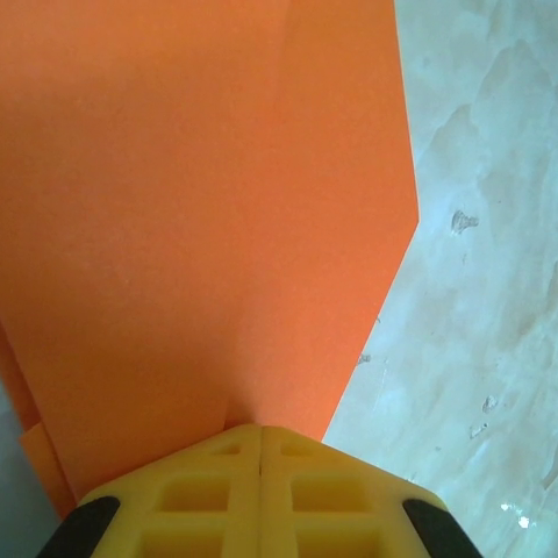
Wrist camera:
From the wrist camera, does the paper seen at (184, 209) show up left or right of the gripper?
left
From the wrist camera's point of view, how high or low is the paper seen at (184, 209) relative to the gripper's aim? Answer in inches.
up: 2.0 inches
